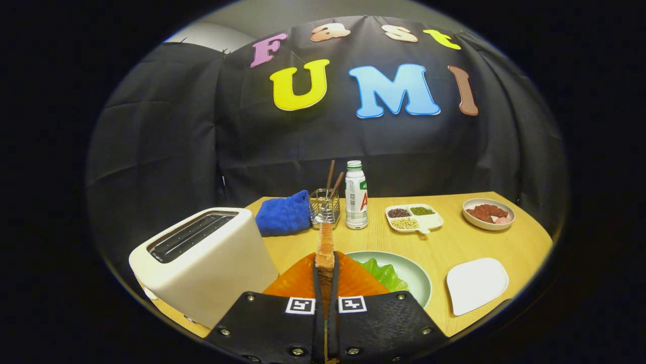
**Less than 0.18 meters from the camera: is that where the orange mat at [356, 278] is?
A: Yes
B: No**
A

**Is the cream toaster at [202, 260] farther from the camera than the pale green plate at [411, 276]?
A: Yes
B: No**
B

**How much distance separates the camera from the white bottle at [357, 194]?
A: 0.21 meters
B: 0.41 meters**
B

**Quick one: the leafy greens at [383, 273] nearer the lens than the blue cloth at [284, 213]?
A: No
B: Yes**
B

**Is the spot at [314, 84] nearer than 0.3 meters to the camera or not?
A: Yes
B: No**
B

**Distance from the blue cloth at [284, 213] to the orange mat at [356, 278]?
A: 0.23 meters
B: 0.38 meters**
B

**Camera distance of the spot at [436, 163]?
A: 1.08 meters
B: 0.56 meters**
B

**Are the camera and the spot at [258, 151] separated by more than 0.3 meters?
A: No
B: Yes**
B

